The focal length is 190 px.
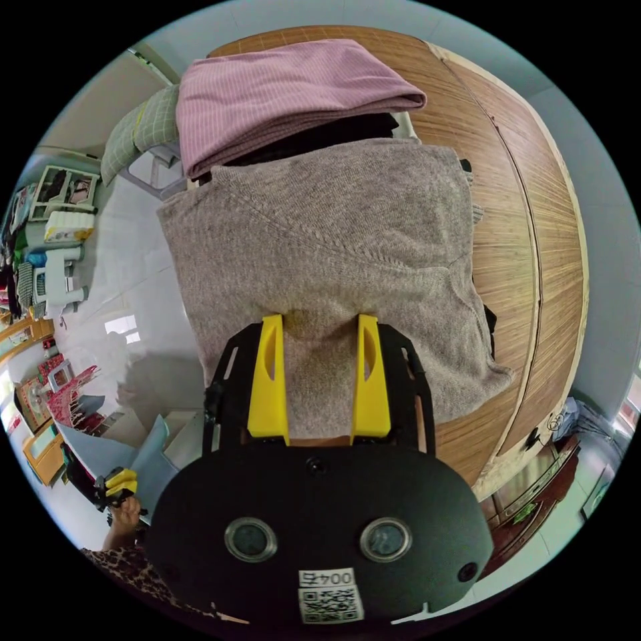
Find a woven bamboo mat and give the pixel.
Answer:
[535,220]

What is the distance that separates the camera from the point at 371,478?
4.1 cm

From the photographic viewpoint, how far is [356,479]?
4.1 cm

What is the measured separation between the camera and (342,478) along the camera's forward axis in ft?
0.14
